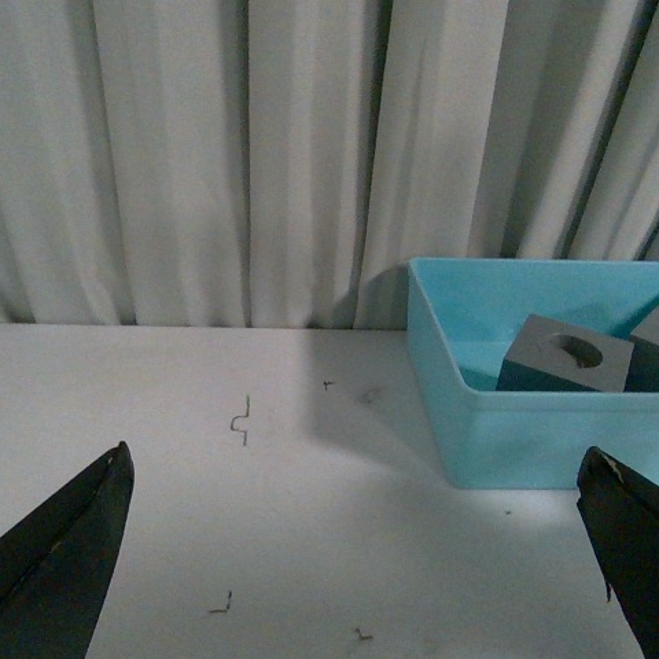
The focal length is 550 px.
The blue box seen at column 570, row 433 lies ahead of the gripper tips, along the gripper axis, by 22.7 cm.
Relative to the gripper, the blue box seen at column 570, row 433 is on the right.
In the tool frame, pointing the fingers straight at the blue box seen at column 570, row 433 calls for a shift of 18.9 cm to the right and 18.6 cm down.
